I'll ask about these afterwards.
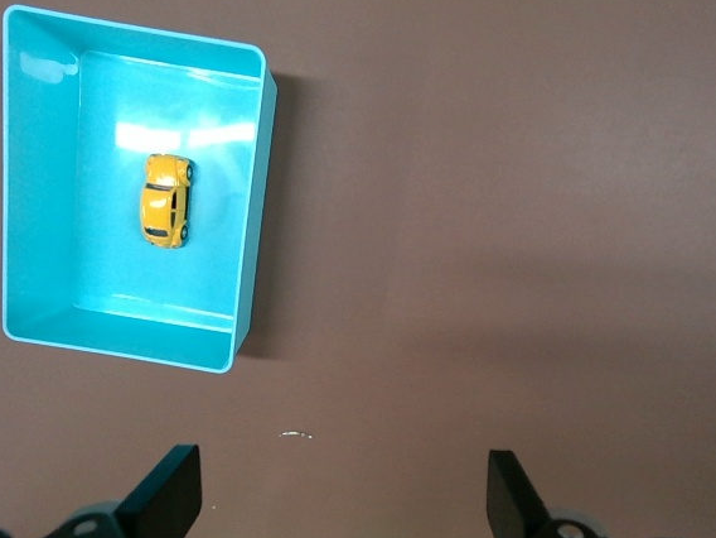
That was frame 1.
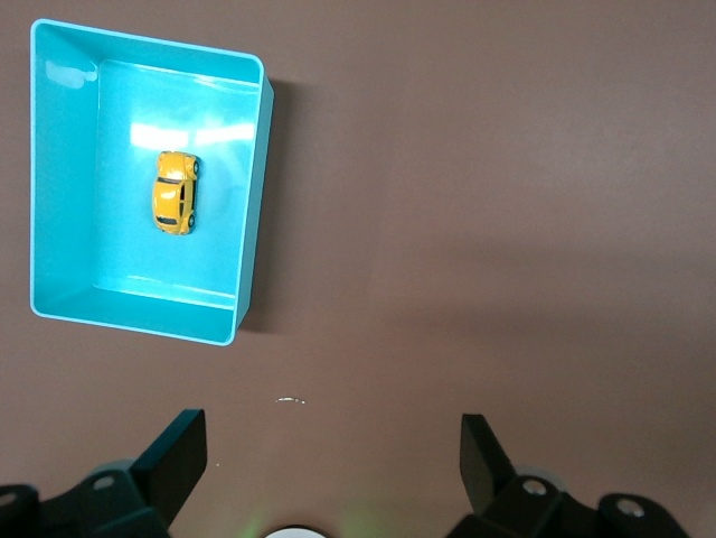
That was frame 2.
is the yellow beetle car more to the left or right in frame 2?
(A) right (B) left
(B)
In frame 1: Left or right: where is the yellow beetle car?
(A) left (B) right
(A)
